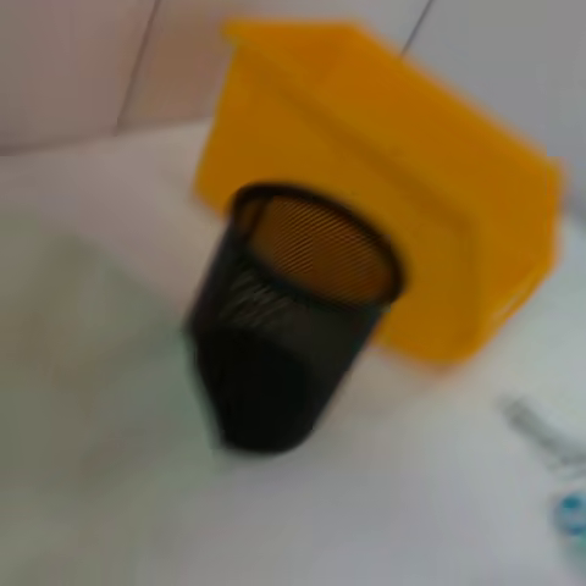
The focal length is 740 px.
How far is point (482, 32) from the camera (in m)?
0.770
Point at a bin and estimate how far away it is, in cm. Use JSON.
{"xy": [402, 208], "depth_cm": 40.4}
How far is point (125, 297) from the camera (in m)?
0.362
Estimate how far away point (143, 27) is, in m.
0.455
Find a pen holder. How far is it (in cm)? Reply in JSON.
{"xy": [292, 318], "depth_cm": 30.5}
